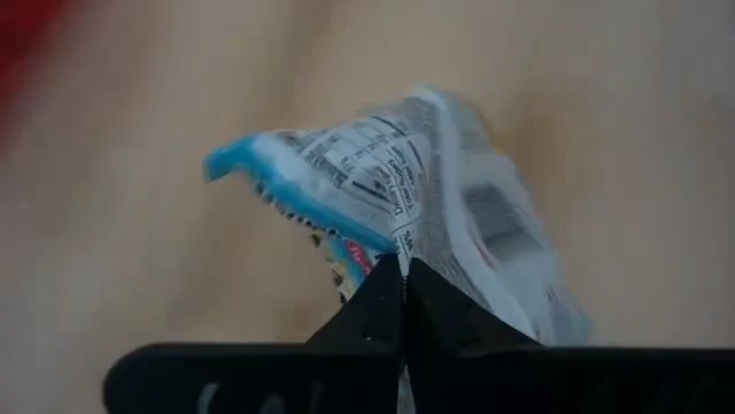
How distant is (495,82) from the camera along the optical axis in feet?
0.636

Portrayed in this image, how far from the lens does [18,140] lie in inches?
7.11

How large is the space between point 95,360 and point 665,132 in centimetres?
29.1

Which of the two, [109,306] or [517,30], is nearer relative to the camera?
[109,306]

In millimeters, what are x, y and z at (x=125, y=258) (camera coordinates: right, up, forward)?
(-112, -21, 168)

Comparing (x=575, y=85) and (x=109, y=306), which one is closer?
(x=109, y=306)

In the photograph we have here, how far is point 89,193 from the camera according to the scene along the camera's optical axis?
0.175 m

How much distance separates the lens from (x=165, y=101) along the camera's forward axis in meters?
0.187

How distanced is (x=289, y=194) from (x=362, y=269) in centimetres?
3.2

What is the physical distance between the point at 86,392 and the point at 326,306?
0.106 m

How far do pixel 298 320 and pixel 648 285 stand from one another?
0.530 ft

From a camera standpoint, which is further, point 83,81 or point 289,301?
point 83,81

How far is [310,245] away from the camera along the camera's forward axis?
17.2 cm

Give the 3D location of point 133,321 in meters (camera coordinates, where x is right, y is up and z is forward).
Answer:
(-0.104, -0.048, 0.162)

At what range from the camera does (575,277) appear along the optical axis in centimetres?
17.1

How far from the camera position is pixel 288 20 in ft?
0.658

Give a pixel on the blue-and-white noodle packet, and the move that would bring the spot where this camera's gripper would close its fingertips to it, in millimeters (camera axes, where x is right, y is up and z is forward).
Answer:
(402, 196), offset (0, 24, 6)

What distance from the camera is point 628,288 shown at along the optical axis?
0.170 metres
